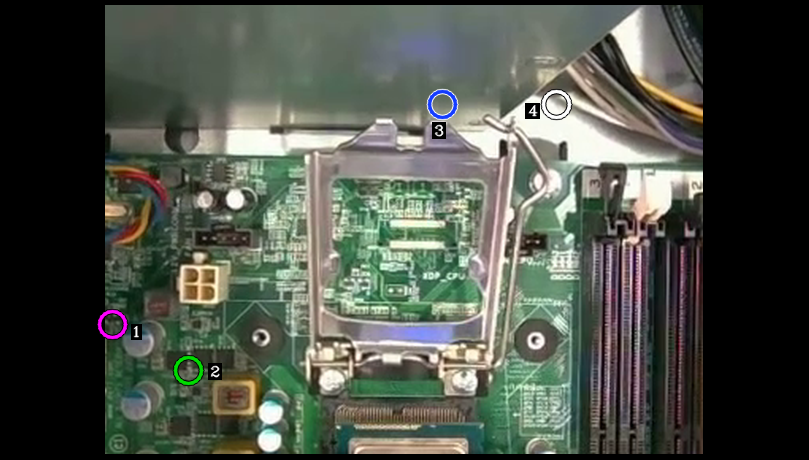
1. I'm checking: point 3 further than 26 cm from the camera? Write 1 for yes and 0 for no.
0
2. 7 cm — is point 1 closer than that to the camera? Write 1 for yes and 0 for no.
0
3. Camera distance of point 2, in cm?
about 17.0 cm
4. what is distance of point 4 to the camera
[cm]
about 18.6 cm
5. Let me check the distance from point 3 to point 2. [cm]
about 9.9 cm
